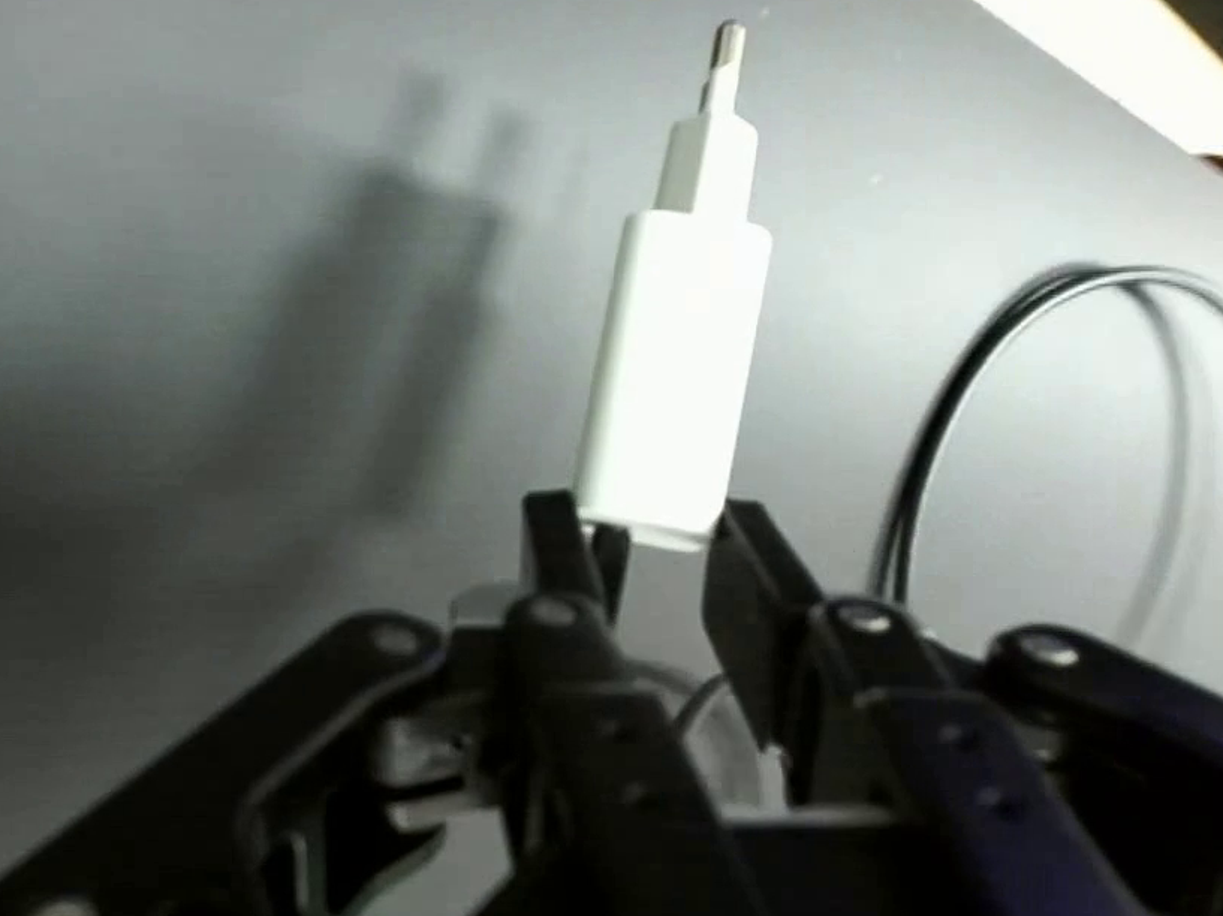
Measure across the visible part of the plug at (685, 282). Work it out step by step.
Actual size ≈ 2.4 cm
Edge pixels: (615, 269), (762, 297)
Apparent size = √((762 − 615)² + (297 − 269)²) = 150 px
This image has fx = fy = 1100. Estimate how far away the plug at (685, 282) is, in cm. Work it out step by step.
Depth = focal length × actual size ÷ apparent size = 1100 × 2.4 ÷ 150 = 17.6 cm
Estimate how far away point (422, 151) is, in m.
0.220
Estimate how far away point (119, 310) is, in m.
0.200
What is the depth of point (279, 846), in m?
0.095
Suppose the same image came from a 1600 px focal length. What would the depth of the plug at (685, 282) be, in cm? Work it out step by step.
Depth = focal length × actual size ÷ apparent size = 1600 × 2.4 ÷ 150 = 25.6 cm
